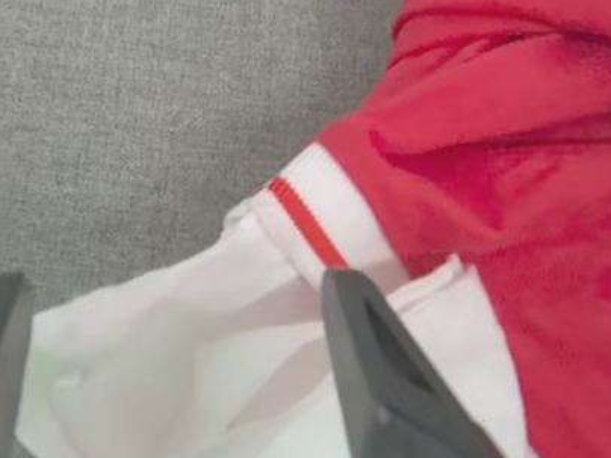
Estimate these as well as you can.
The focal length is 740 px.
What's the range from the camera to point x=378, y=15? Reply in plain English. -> In camera coordinates, point x=378, y=15 has a depth of 21.2 centimeters.
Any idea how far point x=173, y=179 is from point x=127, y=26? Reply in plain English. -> The vector from point x=173, y=179 to point x=127, y=26 has a length of 4.8 centimeters.
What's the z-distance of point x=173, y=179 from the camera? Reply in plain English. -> From the viewpoint of this photo, point x=173, y=179 is 18.6 centimeters away.
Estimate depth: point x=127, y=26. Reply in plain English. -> The image puts point x=127, y=26 at a depth of 19.9 centimeters.
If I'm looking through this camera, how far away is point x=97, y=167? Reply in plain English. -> The distance from the camera to point x=97, y=167 is 18.5 centimeters.
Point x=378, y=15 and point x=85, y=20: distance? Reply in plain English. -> Between point x=378, y=15 and point x=85, y=20, the distance is 8.3 centimeters.
